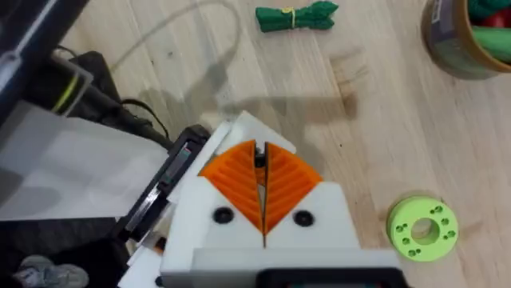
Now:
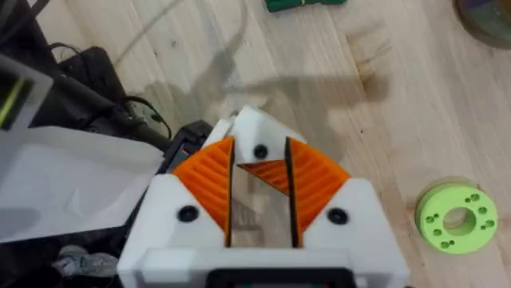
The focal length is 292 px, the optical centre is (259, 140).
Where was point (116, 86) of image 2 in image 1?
[112, 89]
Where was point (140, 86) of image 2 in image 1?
[134, 92]
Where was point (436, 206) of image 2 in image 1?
[405, 216]
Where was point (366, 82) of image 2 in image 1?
[345, 101]
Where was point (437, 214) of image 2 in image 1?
[405, 224]
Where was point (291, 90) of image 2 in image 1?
[278, 103]
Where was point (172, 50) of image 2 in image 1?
[169, 60]
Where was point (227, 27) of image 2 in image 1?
[222, 42]
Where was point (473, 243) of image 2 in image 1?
[437, 252]
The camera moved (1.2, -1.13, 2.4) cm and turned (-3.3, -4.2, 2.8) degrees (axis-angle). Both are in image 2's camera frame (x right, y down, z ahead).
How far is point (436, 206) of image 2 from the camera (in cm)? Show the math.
In image 1: (405, 216)
Lens distortion: small
With the camera's turn undone = (405, 216) rotated by (3.3, 4.2, -2.8) degrees = (434, 193)
Disparity in y = 193 − 206 = -13 px
Pixels from centre = 193 − 140 = 53 px
Depth = (focal length × move down − pixels from centre × move ahead) / disparity = (292 × (-1.13) − 53 × 2.4) / (-13) = (-329.96 − 127.2) / (-13) = -457.16 / (-13) = 35.2 cm
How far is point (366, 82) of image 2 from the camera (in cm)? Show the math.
In image 1: (345, 101)
Lens distortion: small
With the camera's turn undone = (345, 101) rotated by (3.3, 4.2, -2.8) degrees = (367, 78)
Disparity in y = 78 − 82 = -4 px, too small to triangulate
Estimated depth ≈ 35.8 cm
